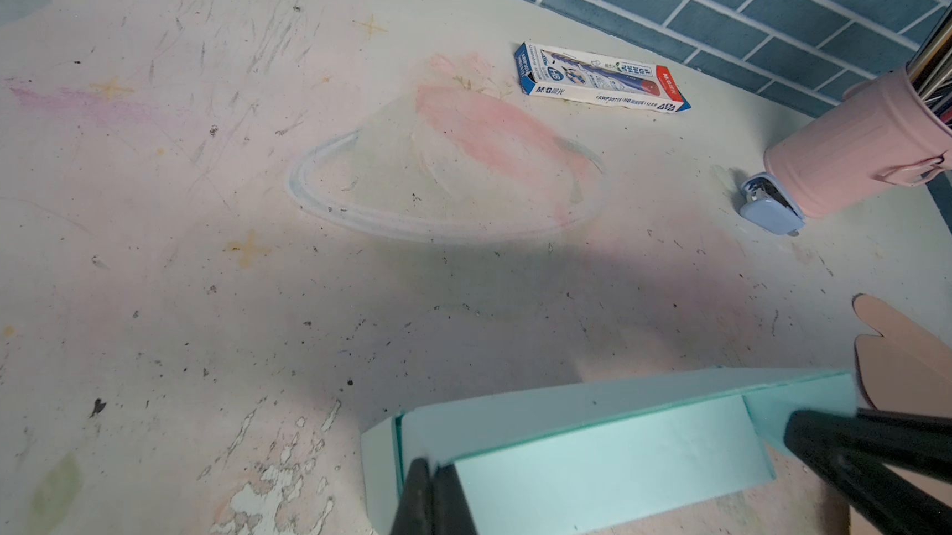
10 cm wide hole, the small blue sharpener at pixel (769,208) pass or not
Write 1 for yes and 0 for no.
1
